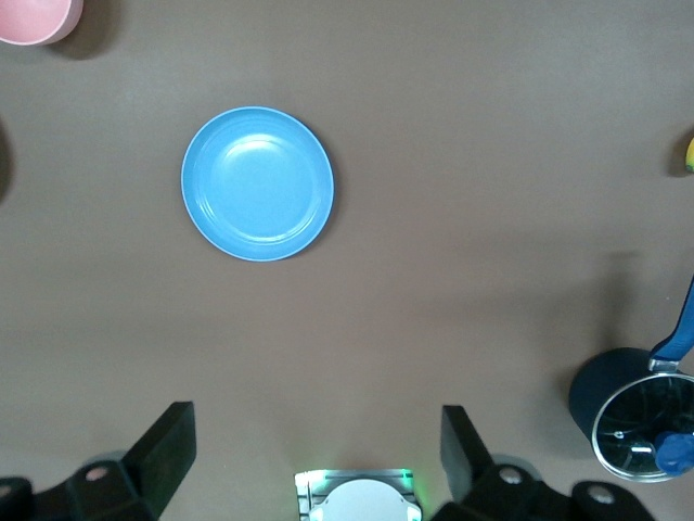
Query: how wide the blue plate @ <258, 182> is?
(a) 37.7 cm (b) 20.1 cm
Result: b
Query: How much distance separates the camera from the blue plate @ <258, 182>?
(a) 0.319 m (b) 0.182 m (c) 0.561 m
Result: c
